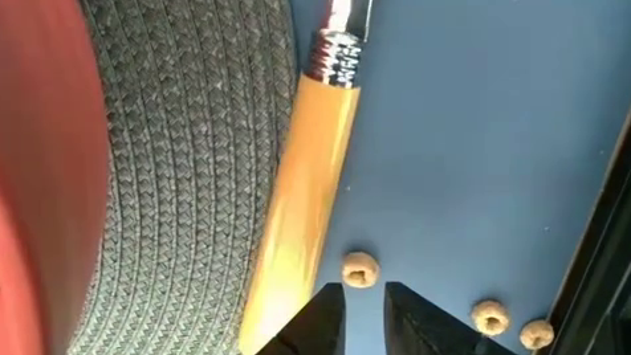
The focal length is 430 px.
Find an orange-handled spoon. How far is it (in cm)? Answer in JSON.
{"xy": [306, 211], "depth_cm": 10.6}
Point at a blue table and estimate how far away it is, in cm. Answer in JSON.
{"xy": [476, 142], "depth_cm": 10.4}
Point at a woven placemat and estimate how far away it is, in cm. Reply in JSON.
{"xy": [180, 183], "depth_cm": 10.8}
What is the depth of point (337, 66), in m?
0.091
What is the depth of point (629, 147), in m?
0.100
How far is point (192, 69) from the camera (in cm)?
9.3
